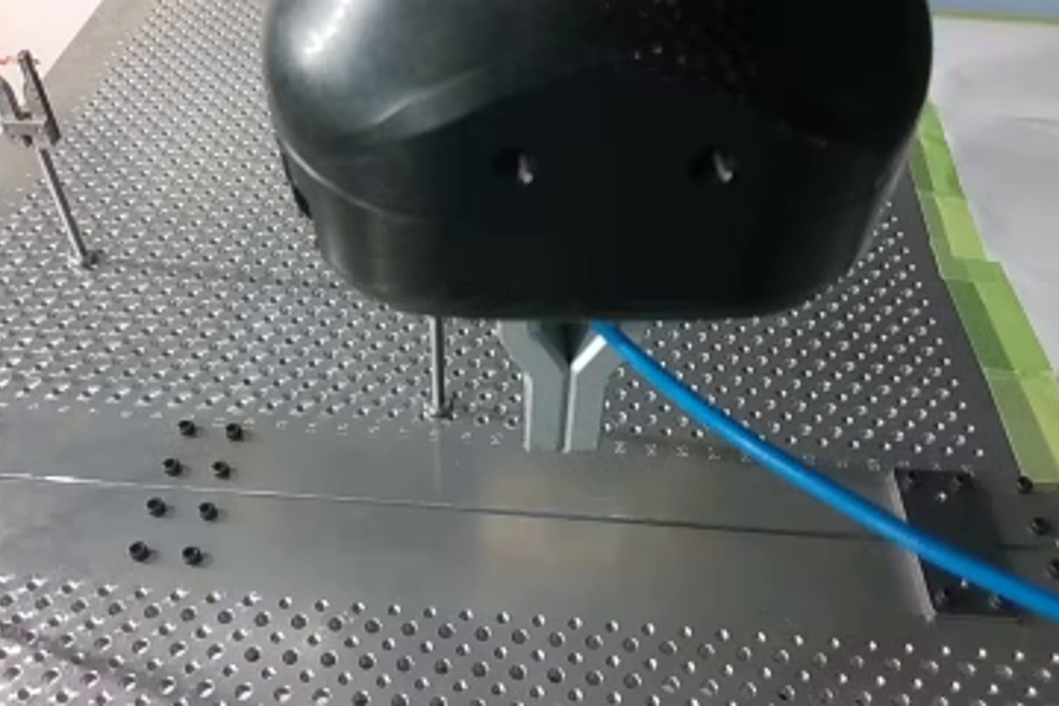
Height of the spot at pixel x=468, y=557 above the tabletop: 0.000 m.
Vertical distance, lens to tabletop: 0.457 m.
